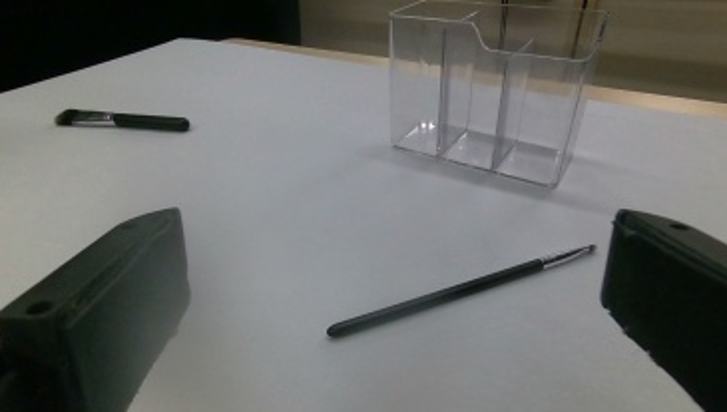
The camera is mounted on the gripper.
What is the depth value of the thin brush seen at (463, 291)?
I'd say 21.3 cm.
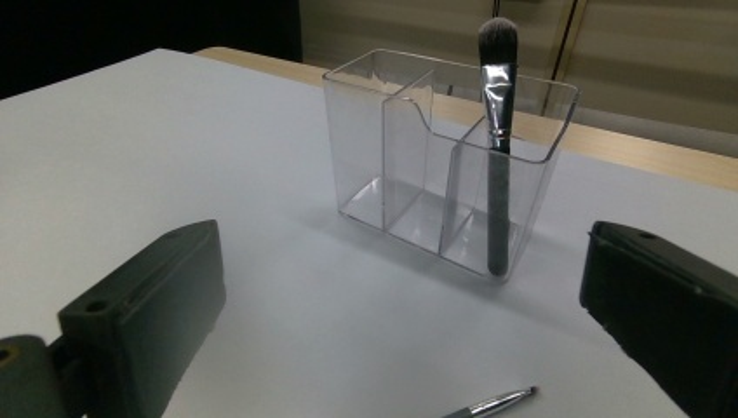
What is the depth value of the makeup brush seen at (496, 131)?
I'd say 20.8 cm.
